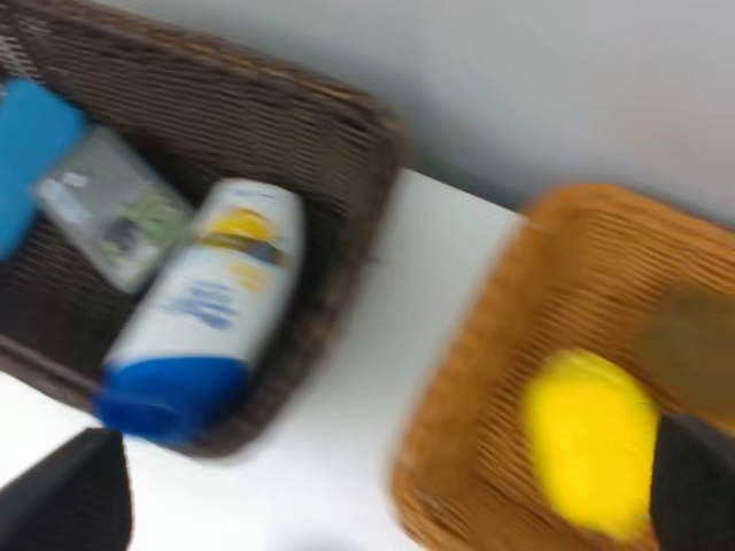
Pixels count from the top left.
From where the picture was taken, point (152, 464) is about 42.7 centimetres away.
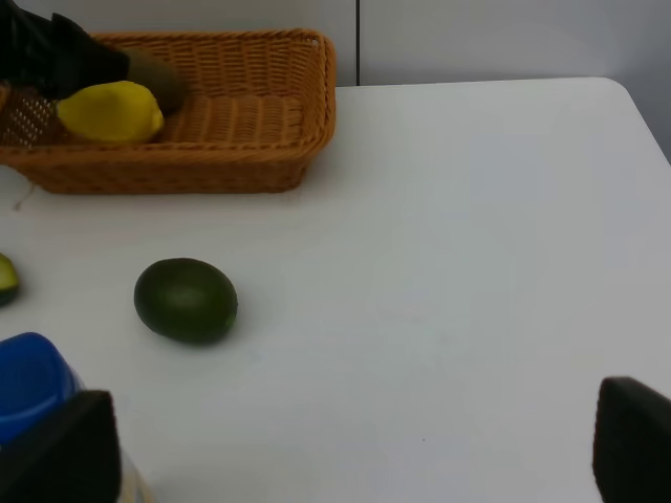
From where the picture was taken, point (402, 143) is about 61.6 centimetres away.
